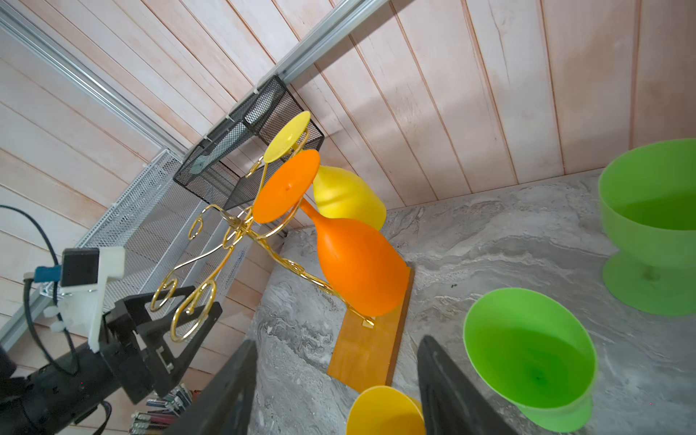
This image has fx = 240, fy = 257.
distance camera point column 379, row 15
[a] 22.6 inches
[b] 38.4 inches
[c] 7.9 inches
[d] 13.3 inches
d
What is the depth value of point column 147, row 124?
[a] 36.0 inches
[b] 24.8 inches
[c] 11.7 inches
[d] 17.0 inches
b
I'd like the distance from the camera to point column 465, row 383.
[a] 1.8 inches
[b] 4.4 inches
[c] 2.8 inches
c
